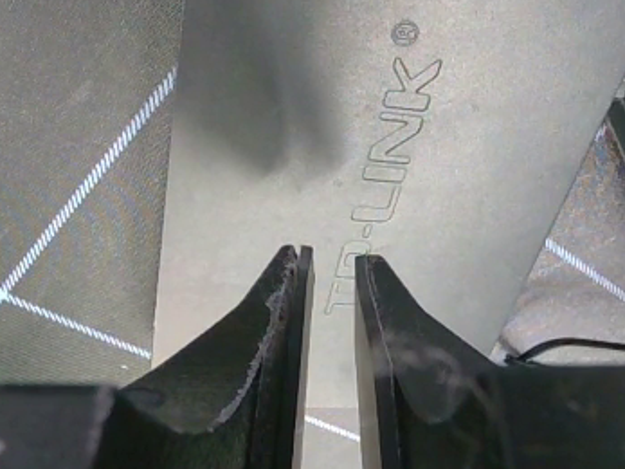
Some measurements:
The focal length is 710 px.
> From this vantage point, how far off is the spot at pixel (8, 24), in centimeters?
15.8 centimeters
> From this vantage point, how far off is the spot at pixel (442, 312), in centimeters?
19.8 centimeters
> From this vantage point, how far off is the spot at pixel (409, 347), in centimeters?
9.3 centimeters
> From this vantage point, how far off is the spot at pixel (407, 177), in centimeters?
16.5 centimeters
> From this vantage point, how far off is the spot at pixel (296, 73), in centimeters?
14.4 centimeters
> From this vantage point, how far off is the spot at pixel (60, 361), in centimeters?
23.1 centimeters
